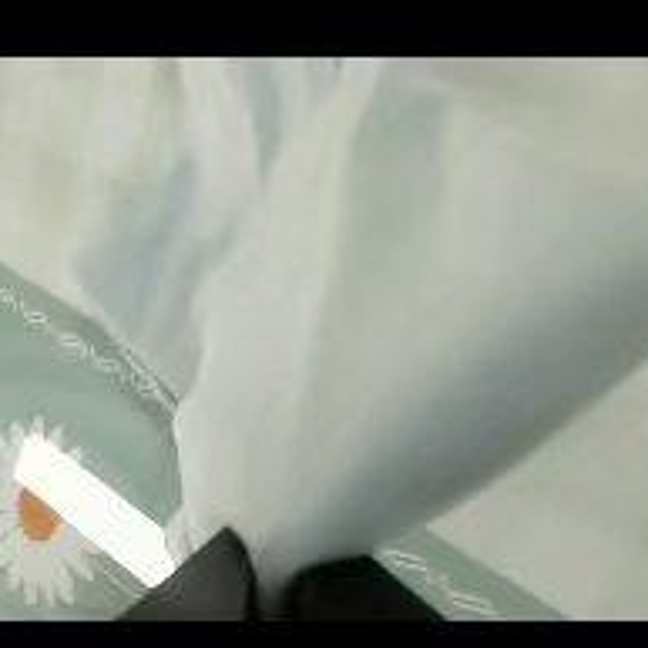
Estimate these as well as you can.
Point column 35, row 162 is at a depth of 47.3 centimeters.
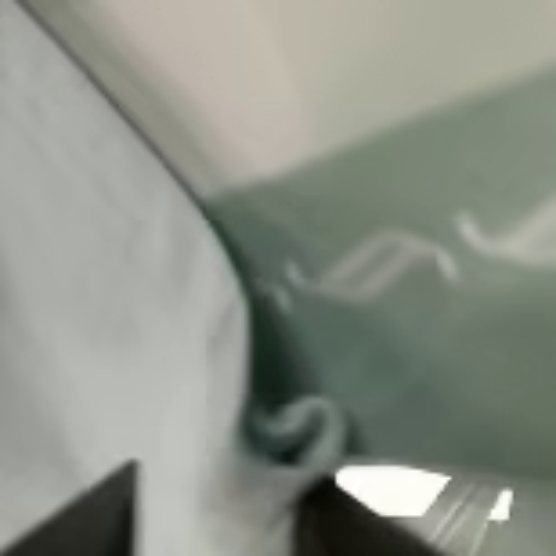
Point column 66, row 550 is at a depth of 13.5 centimeters.
